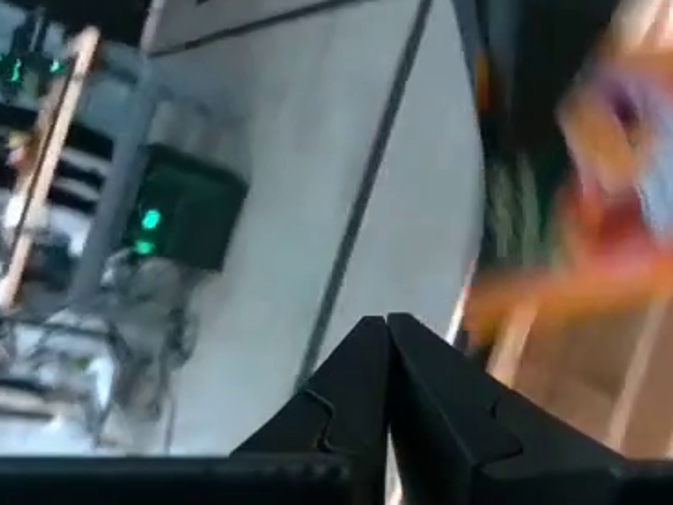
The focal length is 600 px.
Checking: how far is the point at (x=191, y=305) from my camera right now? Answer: About 3.03 meters from the camera.
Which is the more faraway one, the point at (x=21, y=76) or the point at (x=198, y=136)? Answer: The point at (x=198, y=136), I'd say.
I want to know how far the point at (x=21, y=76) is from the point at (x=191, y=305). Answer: ~1.34 meters
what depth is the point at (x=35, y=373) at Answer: 3.30 meters, roughly.
